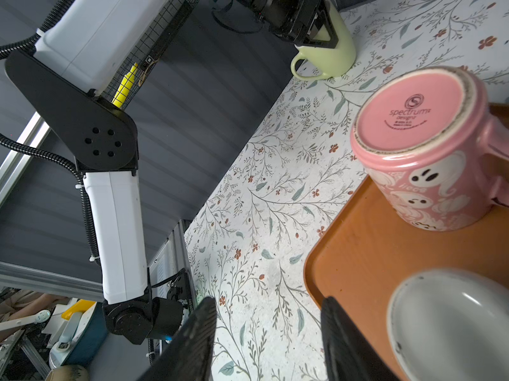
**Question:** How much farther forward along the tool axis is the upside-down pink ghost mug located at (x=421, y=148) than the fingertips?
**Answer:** 0.067 meters

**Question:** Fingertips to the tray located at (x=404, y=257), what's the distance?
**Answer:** 0.186 meters

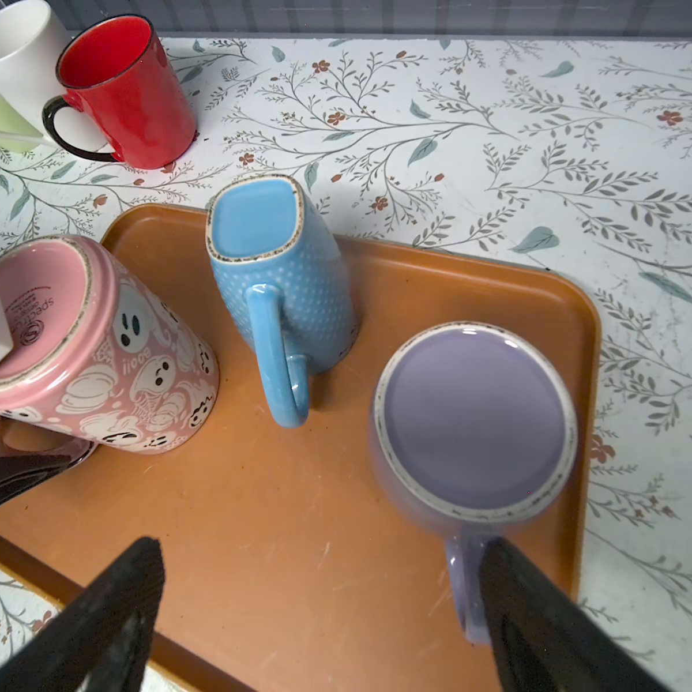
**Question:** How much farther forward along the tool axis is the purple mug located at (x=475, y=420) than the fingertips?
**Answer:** 0.059 meters

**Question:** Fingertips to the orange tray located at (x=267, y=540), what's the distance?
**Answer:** 0.149 meters

